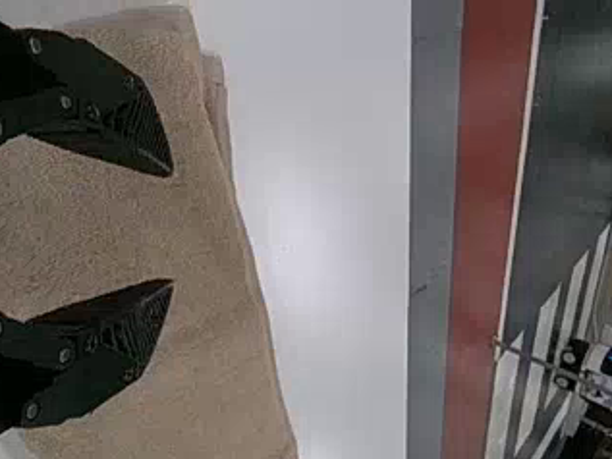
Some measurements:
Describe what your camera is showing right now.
Two black gripper fingers are over a tan towel on a white surface, with grey and red bands and some equipment off to the right.

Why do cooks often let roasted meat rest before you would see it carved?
Resting lets the juices settle back into the meat, so less runs out when it is cut.

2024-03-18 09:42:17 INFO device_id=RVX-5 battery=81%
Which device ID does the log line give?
RVX-5

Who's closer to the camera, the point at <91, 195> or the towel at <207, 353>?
the point at <91, 195>

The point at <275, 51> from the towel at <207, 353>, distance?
8.7 inches

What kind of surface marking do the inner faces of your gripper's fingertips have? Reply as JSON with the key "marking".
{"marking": "ridges"}

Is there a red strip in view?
Yes, a red strip runs along the right side of the view.

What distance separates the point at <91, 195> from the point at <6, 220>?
1.6 inches

